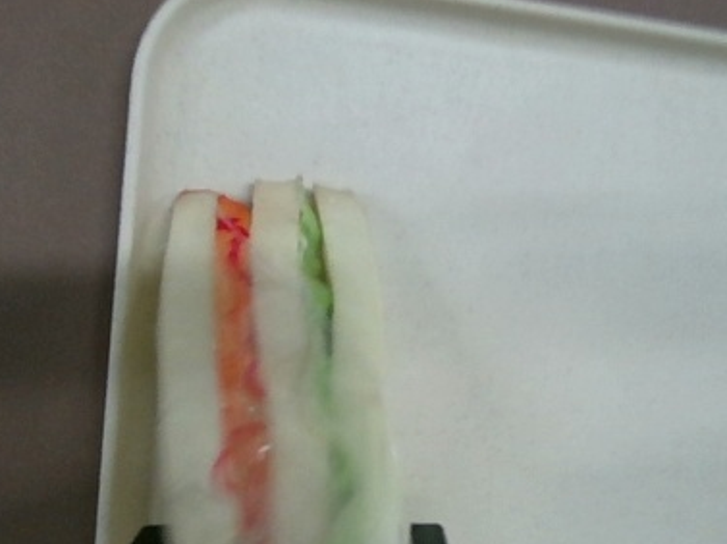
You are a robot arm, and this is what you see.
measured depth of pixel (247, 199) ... 21 centimeters
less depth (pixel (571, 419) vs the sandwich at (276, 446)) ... the sandwich at (276, 446)
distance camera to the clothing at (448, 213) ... can't see any clothing
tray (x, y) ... (677, 311)
